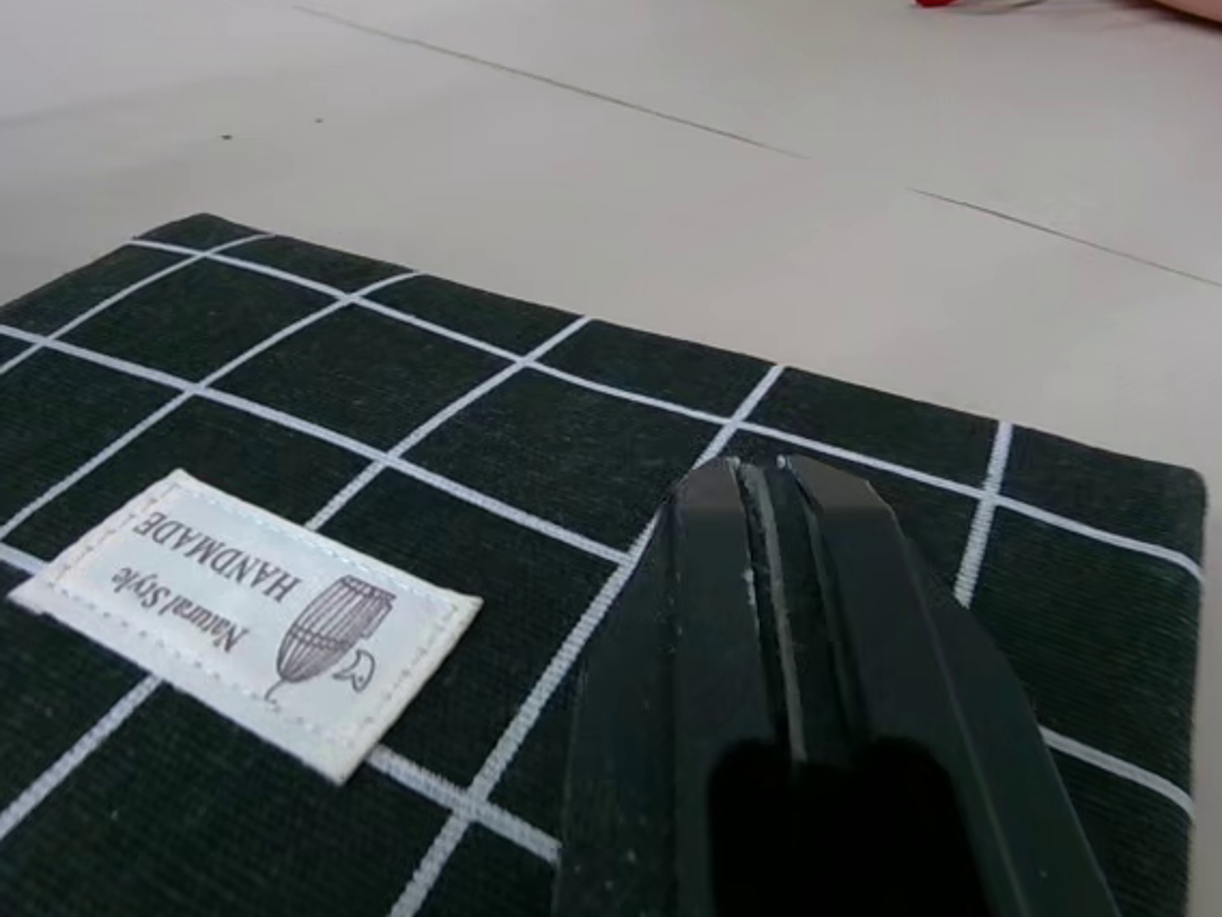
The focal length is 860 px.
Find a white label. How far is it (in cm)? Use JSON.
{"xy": [250, 616], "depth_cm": 10.2}
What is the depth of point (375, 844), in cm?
8.1
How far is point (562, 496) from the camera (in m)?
0.12
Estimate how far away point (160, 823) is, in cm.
8.4
